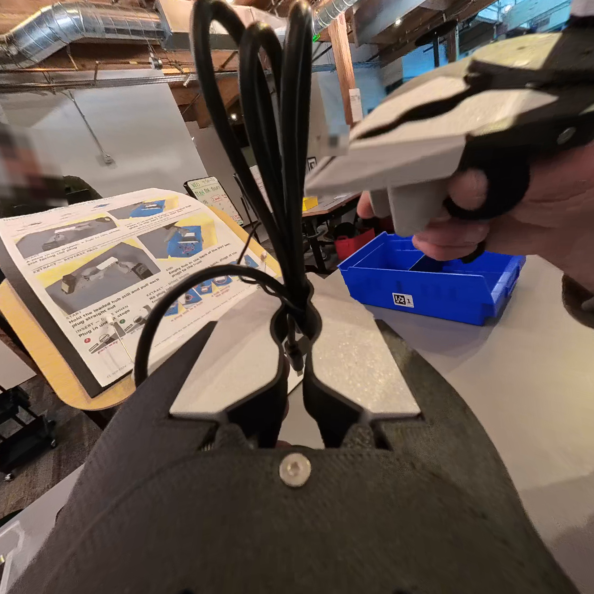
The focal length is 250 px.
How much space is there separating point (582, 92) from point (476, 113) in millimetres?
38

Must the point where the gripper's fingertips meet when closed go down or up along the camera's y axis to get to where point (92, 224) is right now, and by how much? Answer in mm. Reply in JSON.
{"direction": "up", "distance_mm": 110}

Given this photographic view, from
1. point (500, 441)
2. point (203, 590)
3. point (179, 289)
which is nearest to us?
point (203, 590)

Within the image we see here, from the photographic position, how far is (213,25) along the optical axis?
108.17 inches

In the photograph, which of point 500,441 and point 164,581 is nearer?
point 164,581

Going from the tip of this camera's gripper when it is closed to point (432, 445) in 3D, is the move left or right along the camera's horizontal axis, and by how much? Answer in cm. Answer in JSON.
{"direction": "right", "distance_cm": 3.0}

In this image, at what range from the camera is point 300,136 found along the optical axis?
7.8cm

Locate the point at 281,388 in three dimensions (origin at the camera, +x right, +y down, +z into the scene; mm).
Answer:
(-5, 27, 74)

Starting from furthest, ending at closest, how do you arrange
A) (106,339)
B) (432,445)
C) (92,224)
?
1. (92,224)
2. (106,339)
3. (432,445)

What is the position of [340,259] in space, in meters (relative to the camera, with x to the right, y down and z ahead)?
(0.535, -0.459, 3.045)

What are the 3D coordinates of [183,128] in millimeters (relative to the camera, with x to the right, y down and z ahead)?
(-1880, -2798, 4133)

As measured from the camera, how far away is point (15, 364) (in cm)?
278.8

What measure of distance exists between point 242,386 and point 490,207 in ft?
0.444

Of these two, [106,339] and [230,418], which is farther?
[106,339]

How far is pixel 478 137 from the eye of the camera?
0.094 m

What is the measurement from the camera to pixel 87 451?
62.69 inches

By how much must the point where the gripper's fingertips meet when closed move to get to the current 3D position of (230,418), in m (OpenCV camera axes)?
(-0.017, 0.041, -0.080)

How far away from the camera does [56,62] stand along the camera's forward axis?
2547mm

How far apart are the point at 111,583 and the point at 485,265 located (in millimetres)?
666

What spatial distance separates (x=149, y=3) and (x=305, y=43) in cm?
428.3

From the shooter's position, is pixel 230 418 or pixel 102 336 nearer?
pixel 230 418

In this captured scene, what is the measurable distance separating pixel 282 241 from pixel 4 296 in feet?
1.372

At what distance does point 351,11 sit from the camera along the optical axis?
362.2 centimetres

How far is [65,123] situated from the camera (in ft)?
10.514

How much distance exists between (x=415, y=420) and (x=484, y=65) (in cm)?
17.2

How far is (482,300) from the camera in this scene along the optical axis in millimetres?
382

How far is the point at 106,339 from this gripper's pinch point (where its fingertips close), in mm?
301
